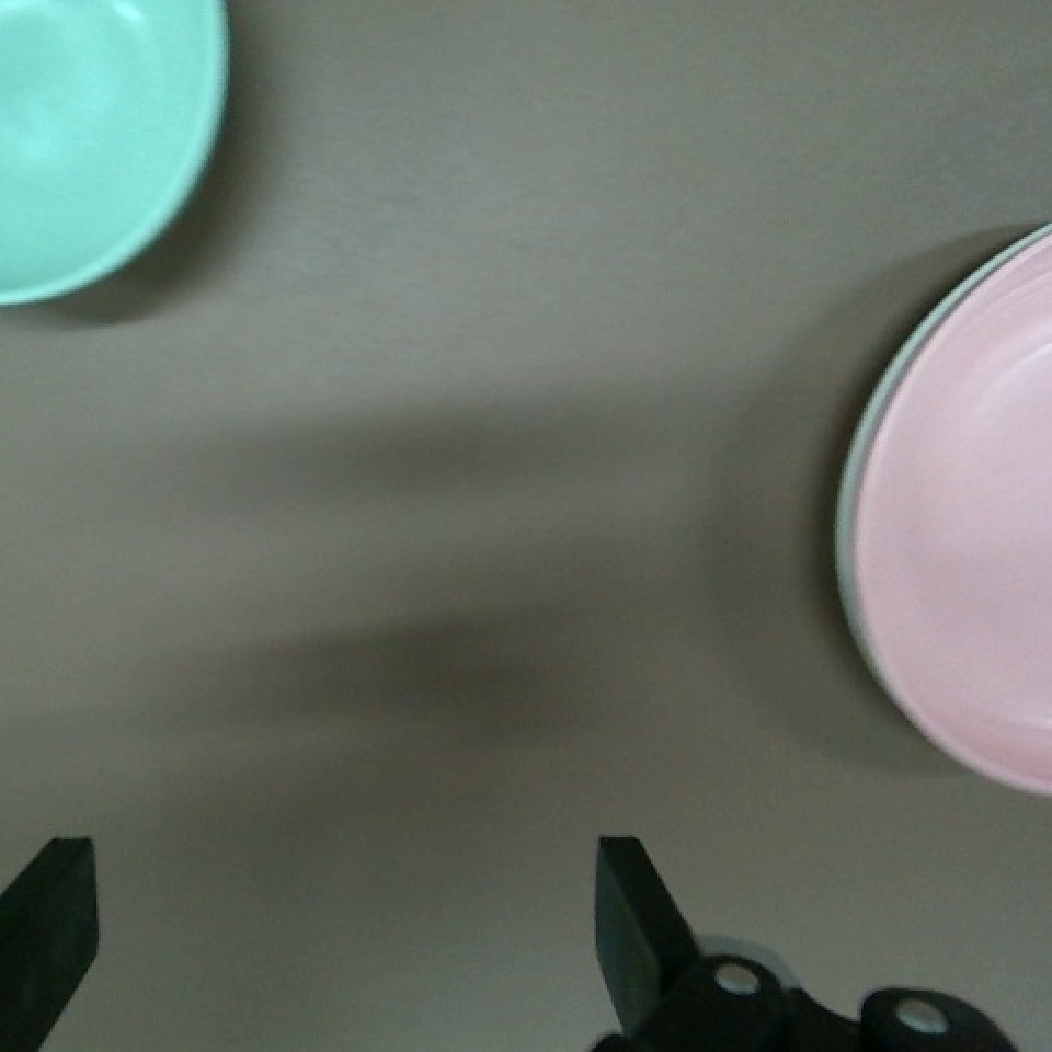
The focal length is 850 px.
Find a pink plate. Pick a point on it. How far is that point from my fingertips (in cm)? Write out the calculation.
Where the fingertips would meet: at (348, 856), depth ≈ 16.4 cm
Pink plate: at (967, 516), depth ≈ 29.1 cm
Forward = object depth - fingertip depth = 29.1 - 16.4 = 12.7 cm
Right of the fingertips ≈ 20.6 cm
Down from the fingertips ≈ -6.9 cm
Straight-line distance = √(forward² + right² + down²) = √(12.7² + 20.6² + (-6.9)²) = 25.2 cm
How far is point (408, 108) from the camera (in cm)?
26.9
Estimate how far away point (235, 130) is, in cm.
27.0
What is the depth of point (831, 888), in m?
0.34
